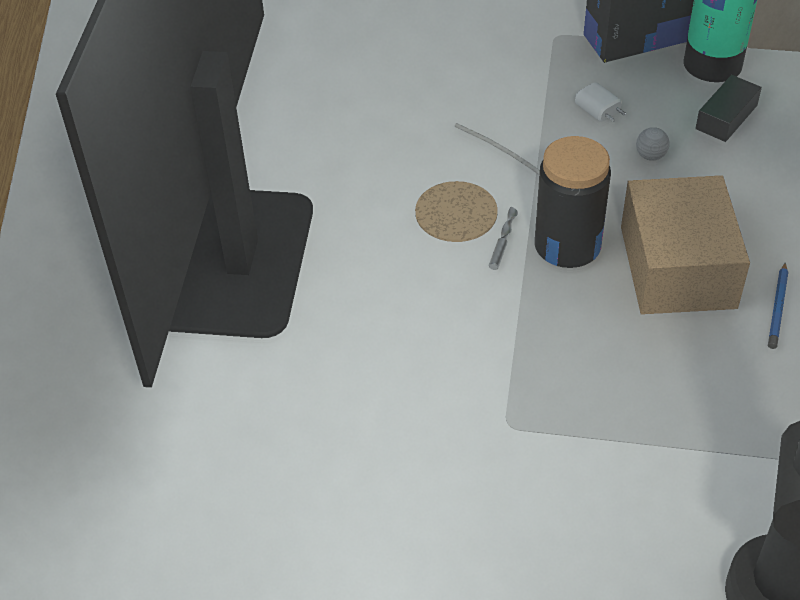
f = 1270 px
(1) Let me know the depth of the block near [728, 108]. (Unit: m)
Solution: That's 1.56 metres.
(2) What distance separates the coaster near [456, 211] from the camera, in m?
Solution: 1.50 metres.
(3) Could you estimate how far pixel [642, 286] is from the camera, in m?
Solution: Close to 1.37 metres.
